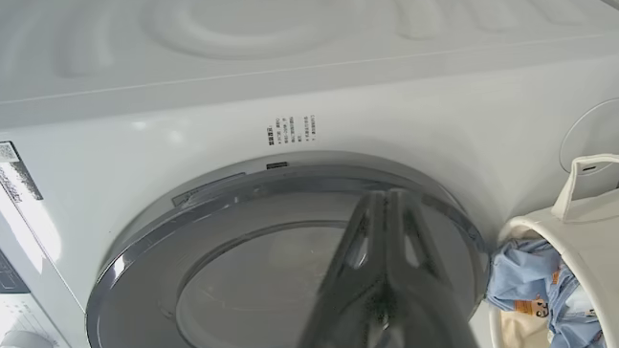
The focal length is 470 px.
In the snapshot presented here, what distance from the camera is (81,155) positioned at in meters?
0.37

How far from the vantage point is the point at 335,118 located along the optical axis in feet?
1.21

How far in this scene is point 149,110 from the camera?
364 mm

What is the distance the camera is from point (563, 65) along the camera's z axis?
0.37 metres

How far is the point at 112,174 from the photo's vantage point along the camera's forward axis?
38.2 cm

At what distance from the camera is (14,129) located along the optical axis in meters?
0.36

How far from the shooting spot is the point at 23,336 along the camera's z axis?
0.50 metres

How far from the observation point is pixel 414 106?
382 mm

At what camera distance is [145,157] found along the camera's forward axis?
1.229 feet
